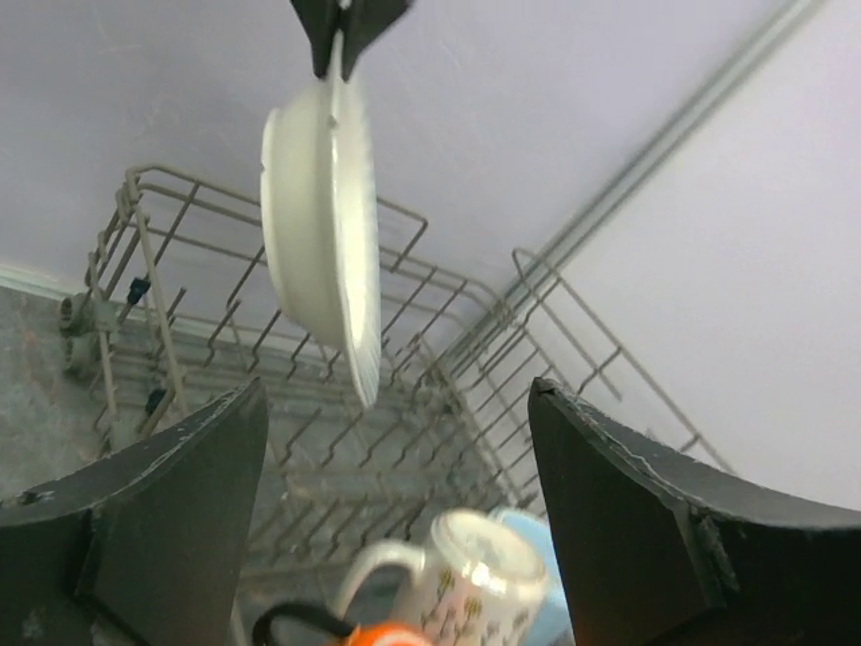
Where is the patterned mug seen at (471, 592) left-right relative to the gripper fingers, and how far?
Answer:
right: 4.3 centimeters
What's the forward offset of the white plate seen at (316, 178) from the fingertips along the tool axis?
Answer:
12.7 centimeters
Checking alignment with the white plate: does the arm go left or right?
Answer:
left
From where this photo was taken, how far away is the patterned mug seen at (471, 592)?
Answer:
34.8 centimeters
